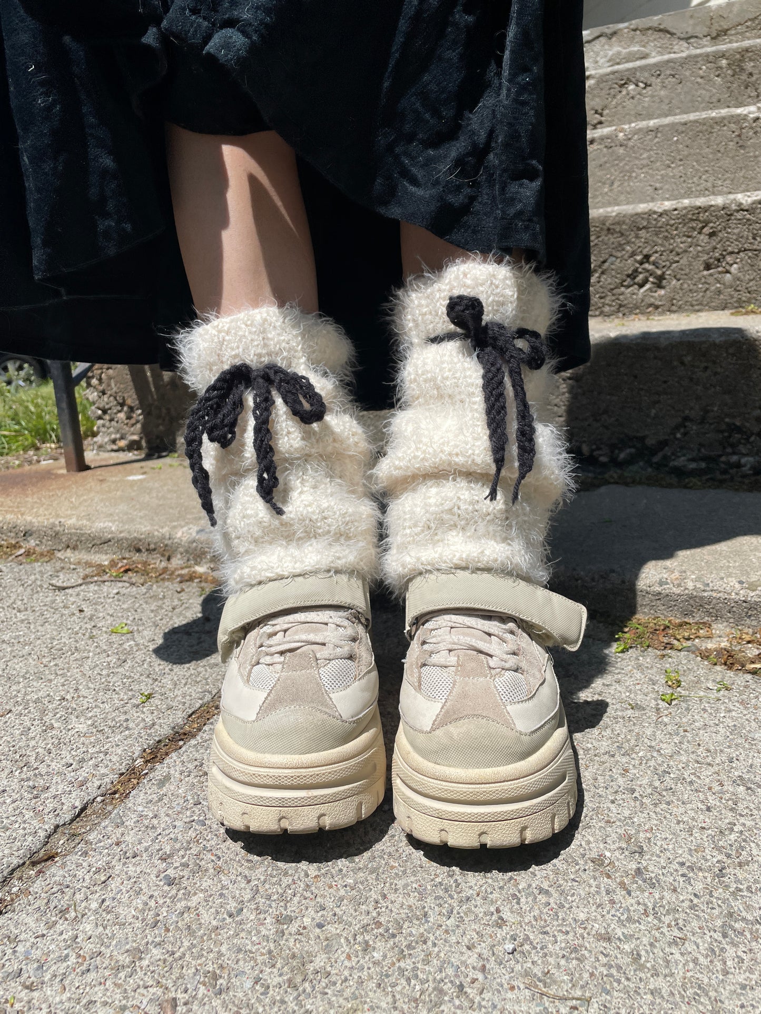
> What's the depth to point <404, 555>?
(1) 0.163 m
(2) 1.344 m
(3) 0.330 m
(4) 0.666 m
4
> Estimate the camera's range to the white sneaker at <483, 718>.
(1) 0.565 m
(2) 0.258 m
1
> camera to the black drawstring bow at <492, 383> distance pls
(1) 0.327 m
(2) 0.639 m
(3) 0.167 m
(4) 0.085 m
2
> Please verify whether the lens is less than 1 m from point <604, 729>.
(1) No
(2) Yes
2
